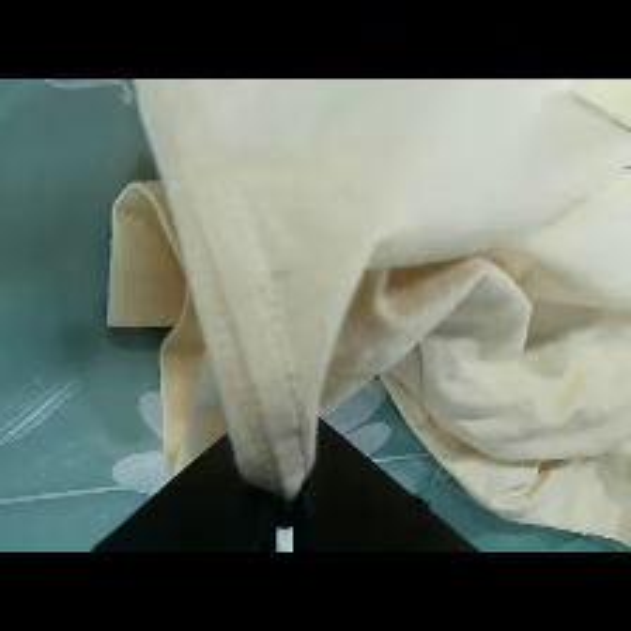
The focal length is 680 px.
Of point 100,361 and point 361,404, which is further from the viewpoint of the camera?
point 361,404

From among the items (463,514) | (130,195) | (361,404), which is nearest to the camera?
(130,195)

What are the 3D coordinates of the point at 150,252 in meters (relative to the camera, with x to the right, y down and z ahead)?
(-0.039, -0.020, 0.186)

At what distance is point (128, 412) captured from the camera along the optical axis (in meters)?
0.20

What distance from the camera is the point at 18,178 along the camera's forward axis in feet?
0.57

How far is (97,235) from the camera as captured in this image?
18.6 centimetres

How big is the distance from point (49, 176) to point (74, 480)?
0.08 meters

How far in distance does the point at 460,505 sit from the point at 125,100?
0.23m

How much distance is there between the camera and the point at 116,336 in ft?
0.64

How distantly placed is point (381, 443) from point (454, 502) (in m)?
0.06

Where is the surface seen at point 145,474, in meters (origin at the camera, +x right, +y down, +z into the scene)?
(-0.045, 0.045, 0.205)

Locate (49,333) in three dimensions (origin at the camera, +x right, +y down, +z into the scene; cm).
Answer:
(-6.6, 0.2, 18.2)

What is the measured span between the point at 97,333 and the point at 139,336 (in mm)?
12

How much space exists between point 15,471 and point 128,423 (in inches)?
1.30

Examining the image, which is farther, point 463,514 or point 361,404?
point 463,514

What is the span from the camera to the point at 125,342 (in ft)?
0.64

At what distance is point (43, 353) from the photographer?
7.17 inches

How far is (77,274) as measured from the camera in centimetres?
18.5

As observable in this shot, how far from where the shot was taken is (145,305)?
0.19m

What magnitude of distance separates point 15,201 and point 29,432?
0.202ft

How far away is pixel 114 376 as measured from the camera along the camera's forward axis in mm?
195

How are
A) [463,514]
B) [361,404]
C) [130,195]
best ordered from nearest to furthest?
[130,195] < [361,404] < [463,514]

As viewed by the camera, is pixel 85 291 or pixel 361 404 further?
pixel 361 404
